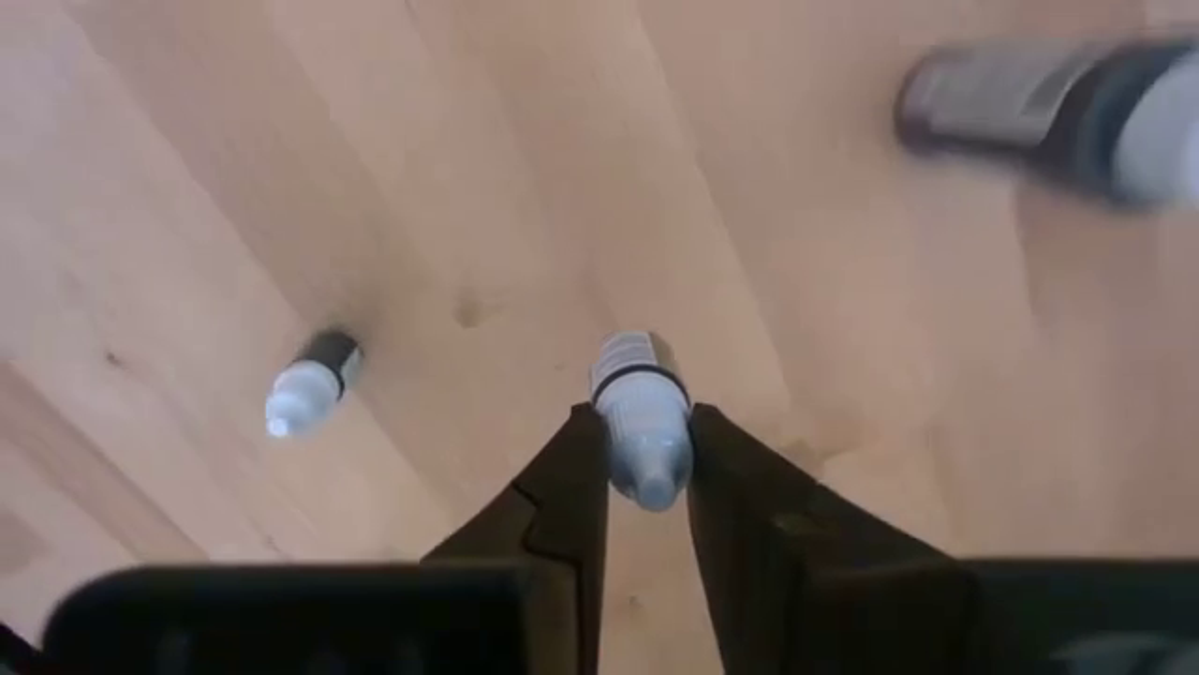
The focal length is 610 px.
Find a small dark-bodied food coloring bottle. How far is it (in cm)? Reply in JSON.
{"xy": [313, 381], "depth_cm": 17.9}
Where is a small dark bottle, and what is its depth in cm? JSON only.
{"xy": [1076, 111], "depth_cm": 12.4}
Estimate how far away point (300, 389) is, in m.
0.175
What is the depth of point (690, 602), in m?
0.271
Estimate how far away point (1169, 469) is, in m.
0.258
